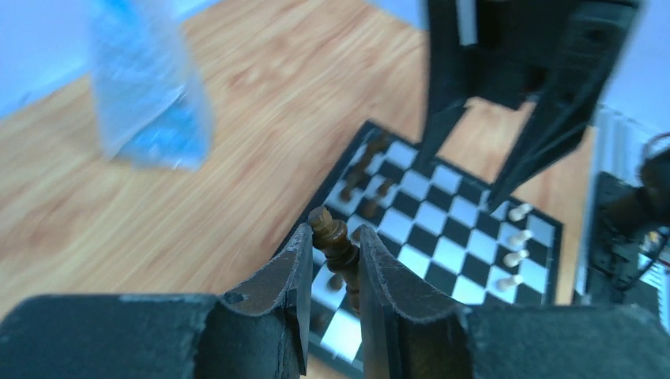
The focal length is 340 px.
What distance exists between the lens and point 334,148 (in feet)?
1.593

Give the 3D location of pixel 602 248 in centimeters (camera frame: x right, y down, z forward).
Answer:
(37.6, 8.0, 48.6)

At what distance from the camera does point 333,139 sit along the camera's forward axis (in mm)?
493

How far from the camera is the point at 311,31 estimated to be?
0.617 meters

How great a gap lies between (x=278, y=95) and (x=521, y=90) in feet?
1.212

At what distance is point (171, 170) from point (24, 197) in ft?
0.475

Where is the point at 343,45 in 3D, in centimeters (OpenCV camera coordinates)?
(0.4, -26.6, 61.5)

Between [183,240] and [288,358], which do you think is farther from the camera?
[183,240]

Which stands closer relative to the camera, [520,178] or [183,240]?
[520,178]

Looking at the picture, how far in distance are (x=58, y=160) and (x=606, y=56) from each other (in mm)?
505

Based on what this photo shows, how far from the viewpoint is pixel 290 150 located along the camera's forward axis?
0.467 meters

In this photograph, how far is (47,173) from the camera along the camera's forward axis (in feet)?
1.240

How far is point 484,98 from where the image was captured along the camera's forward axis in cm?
25.4

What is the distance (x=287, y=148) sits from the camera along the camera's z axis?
46.8cm

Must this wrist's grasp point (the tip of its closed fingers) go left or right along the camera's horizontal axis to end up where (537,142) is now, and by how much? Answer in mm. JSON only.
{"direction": "right", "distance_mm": 112}

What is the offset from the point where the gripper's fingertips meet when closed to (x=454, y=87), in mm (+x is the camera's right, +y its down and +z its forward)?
(77, -88, 77)

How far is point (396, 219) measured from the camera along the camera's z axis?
0.420m

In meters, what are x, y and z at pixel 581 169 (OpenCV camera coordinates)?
(0.413, -0.040, 0.580)

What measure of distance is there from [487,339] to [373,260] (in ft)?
0.230

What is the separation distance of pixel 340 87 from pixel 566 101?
0.413m

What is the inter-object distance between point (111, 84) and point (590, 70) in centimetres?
38.1

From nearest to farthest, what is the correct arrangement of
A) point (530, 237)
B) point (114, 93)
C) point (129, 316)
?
point (129, 316), point (114, 93), point (530, 237)

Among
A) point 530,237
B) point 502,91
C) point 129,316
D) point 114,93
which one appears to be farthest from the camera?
point 530,237

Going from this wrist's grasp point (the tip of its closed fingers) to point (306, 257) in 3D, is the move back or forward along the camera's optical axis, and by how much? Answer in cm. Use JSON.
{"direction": "back", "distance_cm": 3.9}

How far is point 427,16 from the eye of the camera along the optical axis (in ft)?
0.672

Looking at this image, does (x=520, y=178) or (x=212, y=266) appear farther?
(x=212, y=266)

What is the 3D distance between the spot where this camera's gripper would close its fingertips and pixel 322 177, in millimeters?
309
